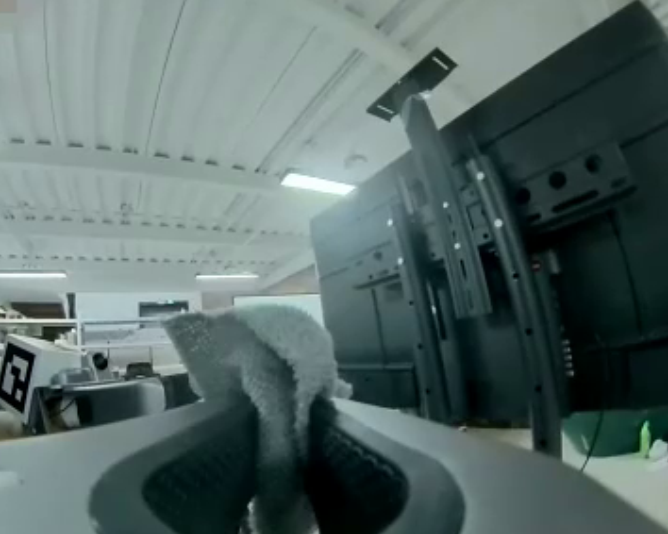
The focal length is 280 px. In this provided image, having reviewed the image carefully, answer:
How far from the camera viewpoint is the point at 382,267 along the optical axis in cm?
72.4

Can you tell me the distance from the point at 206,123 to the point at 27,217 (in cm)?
271.7

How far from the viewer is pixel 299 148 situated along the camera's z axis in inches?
98.04

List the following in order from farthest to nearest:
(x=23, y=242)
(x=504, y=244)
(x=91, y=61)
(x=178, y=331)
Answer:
1. (x=23, y=242)
2. (x=91, y=61)
3. (x=504, y=244)
4. (x=178, y=331)

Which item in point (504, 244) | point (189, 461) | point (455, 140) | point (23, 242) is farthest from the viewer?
point (23, 242)

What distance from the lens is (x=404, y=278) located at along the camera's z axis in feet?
2.00

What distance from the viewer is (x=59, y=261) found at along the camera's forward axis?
3.35 m

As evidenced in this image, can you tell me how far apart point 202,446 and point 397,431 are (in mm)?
55

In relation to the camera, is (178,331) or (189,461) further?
(178,331)

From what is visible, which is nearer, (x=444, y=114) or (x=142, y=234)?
(x=444, y=114)

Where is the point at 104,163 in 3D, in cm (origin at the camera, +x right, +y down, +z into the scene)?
(-185.2, -84.8, 177.7)

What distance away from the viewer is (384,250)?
719 millimetres

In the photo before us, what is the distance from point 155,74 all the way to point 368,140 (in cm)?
188.8

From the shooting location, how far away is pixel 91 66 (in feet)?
3.62

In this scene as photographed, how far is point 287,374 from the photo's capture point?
9.5 cm

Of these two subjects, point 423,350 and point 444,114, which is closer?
point 423,350

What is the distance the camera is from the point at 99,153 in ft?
5.75

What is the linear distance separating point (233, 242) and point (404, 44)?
334.8 cm

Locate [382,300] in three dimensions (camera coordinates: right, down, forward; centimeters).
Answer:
(14.1, 9.9, 83.3)

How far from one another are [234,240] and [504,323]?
398.8 cm

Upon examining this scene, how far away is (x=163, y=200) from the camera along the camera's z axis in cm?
275.8

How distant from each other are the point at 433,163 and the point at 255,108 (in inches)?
71.02

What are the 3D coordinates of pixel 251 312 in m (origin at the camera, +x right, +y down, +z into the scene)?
(-0.028, 0.016, 0.096)
